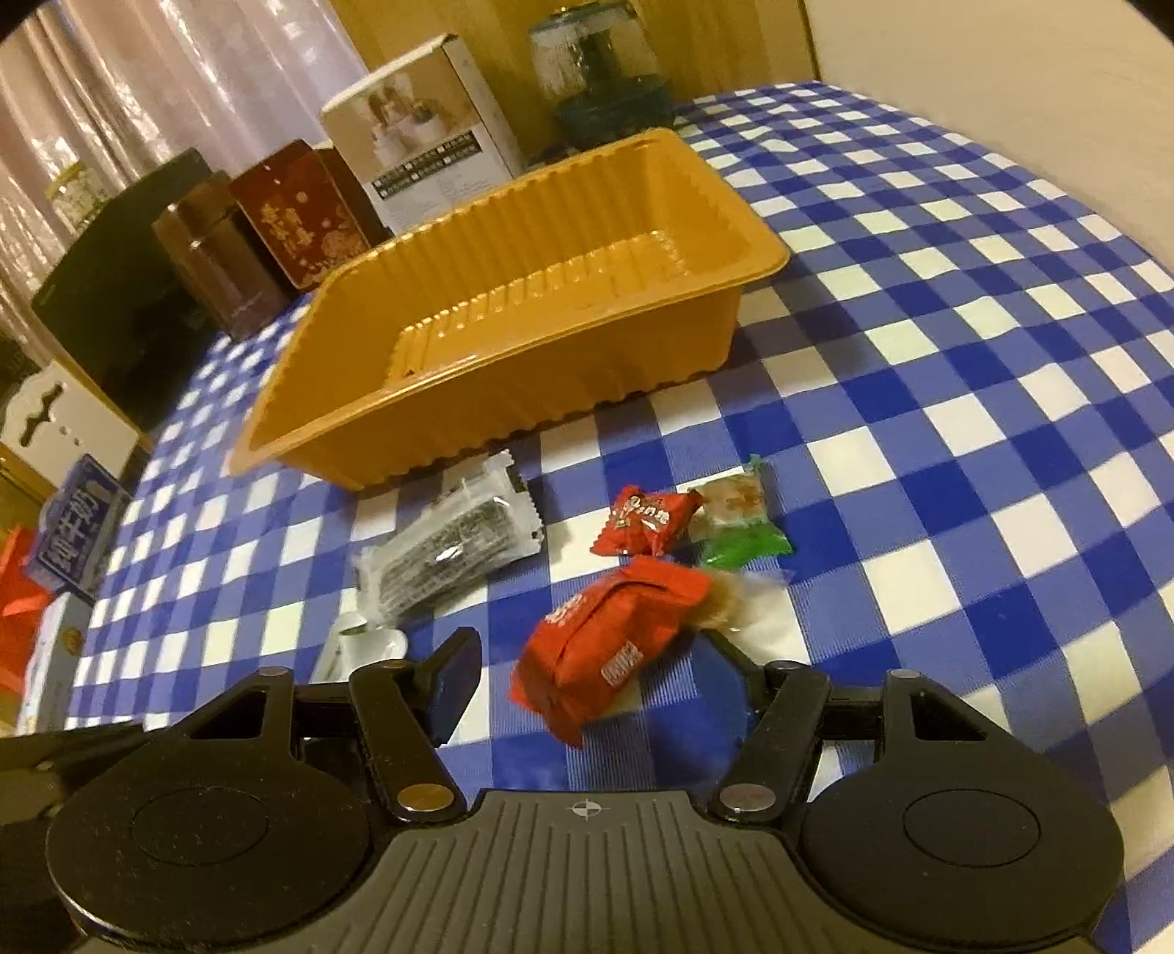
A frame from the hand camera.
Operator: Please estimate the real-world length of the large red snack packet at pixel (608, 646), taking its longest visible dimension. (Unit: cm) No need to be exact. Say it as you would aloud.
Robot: six centimetres
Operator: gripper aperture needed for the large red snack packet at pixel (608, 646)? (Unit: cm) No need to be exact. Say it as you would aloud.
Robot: three centimetres
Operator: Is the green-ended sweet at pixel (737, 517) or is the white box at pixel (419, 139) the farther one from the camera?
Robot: the white box
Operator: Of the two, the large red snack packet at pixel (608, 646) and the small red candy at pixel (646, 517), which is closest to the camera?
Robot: the large red snack packet
